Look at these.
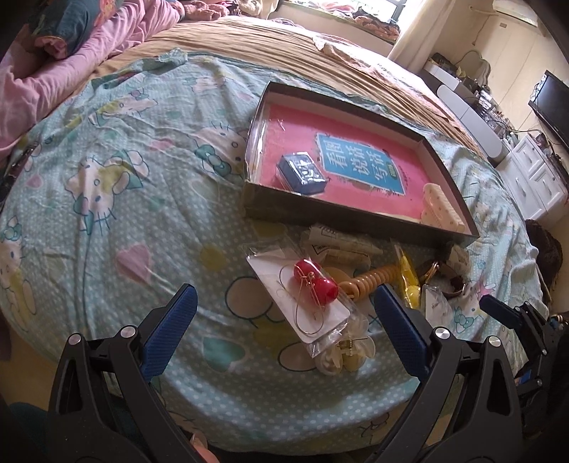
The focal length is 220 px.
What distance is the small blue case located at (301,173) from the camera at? ~18.6 centimeters.
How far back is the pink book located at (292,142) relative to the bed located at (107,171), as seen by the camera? ~8.8 centimeters.
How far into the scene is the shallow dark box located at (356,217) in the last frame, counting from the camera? ~17.0 centimeters.
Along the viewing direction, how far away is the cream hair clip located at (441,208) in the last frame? ~21.3 centimeters.
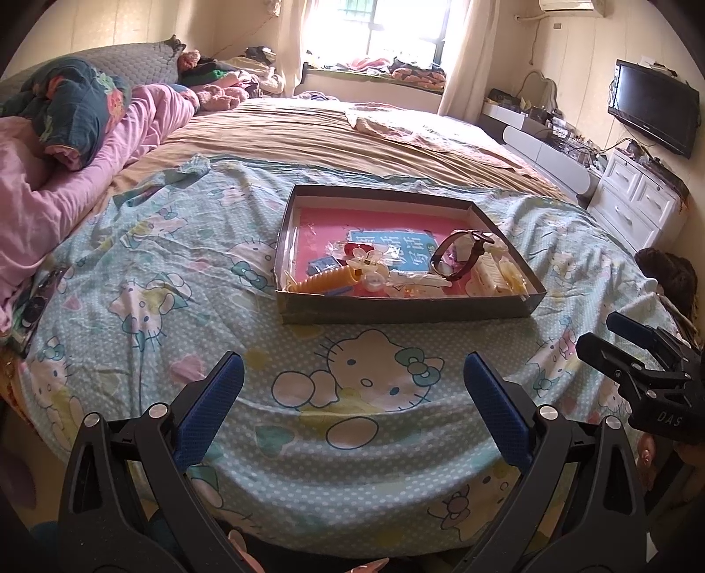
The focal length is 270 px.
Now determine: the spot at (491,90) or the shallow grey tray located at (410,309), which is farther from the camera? The spot at (491,90).
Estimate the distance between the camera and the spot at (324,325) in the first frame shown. ~11.7 centimeters.
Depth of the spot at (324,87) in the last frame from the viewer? ~226.5 centimeters.
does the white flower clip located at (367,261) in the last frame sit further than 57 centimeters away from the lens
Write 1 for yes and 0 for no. 0
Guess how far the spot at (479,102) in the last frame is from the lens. ~218.0 centimeters.
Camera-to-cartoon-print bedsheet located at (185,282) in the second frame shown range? ~25.6 centimeters.
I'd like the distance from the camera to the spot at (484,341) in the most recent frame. ~25.1 centimeters.
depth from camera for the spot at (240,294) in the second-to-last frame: ~14.5 centimeters.
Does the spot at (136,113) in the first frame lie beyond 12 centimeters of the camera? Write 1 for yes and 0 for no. 1
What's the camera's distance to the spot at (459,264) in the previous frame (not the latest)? ~19.5 centimeters.
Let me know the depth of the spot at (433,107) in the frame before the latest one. ~66.5 centimeters.
